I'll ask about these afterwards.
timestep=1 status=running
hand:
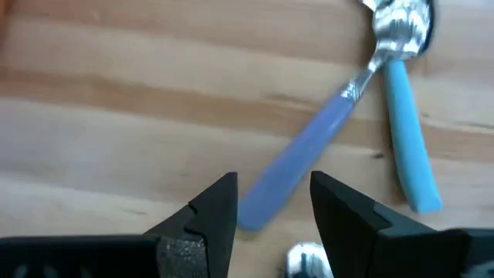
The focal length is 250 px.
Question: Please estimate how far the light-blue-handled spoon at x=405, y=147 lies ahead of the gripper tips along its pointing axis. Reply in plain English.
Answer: Estimated 29mm.

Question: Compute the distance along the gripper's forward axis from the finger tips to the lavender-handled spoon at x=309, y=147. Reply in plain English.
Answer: 31mm ahead.

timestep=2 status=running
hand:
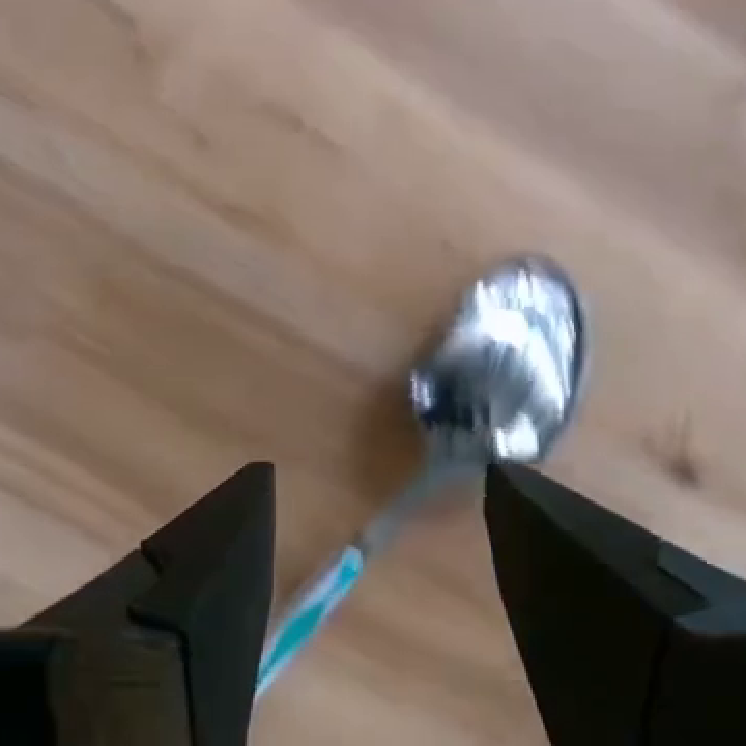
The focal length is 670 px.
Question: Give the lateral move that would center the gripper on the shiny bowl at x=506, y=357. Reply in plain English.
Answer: Roughly 31mm right.

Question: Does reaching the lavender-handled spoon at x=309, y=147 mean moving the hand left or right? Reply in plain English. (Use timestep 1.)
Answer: Looks like right.

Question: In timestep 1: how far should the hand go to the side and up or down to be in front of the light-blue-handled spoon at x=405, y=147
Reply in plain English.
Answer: You'd go 72mm right and 5mm up.

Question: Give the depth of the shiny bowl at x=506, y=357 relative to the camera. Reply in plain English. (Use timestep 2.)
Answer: About 150mm.

